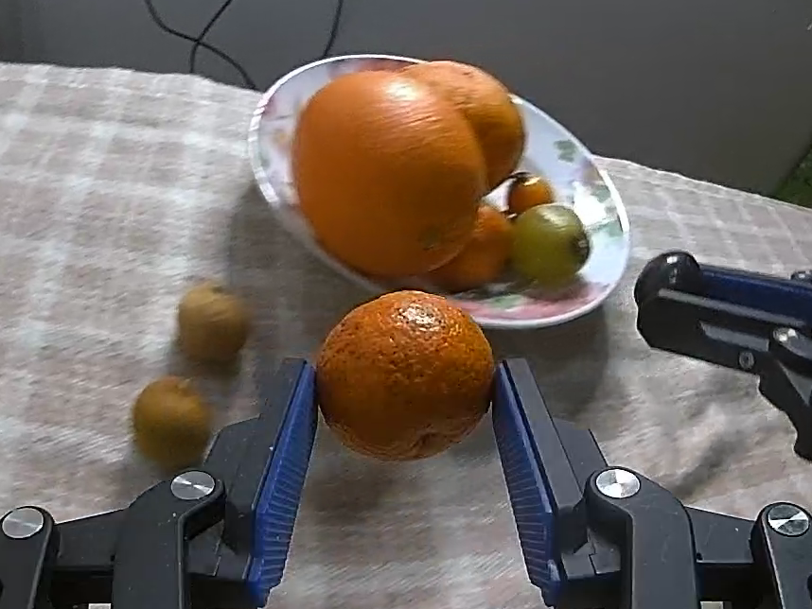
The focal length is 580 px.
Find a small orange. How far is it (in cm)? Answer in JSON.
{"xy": [407, 374], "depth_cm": 10.9}
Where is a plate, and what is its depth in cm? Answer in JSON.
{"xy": [608, 211], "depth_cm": 27.1}
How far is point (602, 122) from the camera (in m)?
0.708
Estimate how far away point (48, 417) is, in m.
0.151
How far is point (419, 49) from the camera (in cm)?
59.9
